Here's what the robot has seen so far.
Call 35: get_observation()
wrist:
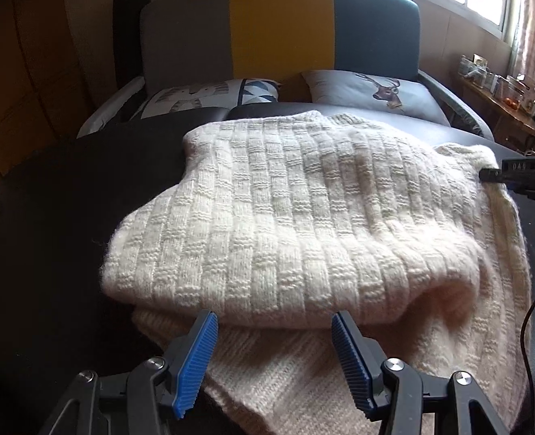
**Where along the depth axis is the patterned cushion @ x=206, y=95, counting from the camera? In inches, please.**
About 28.7 inches from the camera.

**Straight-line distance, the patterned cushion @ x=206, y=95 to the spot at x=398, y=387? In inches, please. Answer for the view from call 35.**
roughly 33.1 inches

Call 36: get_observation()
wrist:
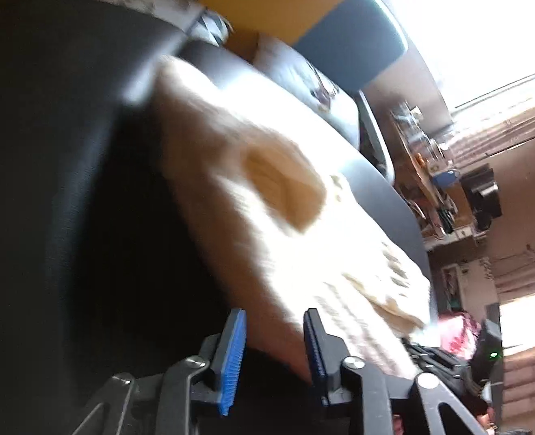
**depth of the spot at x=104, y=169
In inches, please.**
Roughly 7.1 inches from the viewpoint.

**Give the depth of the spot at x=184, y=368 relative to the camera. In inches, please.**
Maybe 2.7 inches.

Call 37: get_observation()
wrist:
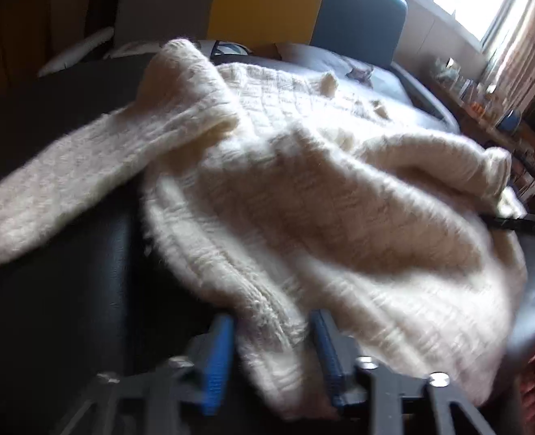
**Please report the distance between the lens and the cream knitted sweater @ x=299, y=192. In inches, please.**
5.5 inches from the camera.

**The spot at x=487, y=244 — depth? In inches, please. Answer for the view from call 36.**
Roughly 83.3 inches from the viewpoint.

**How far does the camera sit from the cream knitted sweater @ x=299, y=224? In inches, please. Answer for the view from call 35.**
The cream knitted sweater @ x=299, y=224 sits about 8.7 inches away.

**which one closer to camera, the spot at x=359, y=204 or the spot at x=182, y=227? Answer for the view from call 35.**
Closer: the spot at x=182, y=227

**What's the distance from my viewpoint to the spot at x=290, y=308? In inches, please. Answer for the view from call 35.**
Depth: 5.8 inches.

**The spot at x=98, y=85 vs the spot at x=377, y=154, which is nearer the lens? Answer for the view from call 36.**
Going with the spot at x=98, y=85.

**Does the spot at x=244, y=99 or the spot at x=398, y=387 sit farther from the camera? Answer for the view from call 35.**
The spot at x=244, y=99 sits farther back.

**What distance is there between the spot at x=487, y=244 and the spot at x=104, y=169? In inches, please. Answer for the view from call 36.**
Somewhere around 132.2 inches.

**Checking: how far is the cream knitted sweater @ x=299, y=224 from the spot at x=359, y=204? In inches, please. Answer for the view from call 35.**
~2.6 inches

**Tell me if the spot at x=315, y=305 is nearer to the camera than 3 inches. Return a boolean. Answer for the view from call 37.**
False

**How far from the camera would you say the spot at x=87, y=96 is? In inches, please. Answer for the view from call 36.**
The spot at x=87, y=96 sits about 7.4 inches away.

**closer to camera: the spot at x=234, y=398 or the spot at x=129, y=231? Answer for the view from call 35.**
The closer one is the spot at x=234, y=398.

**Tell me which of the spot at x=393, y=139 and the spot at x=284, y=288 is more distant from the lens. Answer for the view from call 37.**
The spot at x=393, y=139 is further.

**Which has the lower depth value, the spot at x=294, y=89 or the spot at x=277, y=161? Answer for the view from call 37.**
Should be the spot at x=277, y=161.

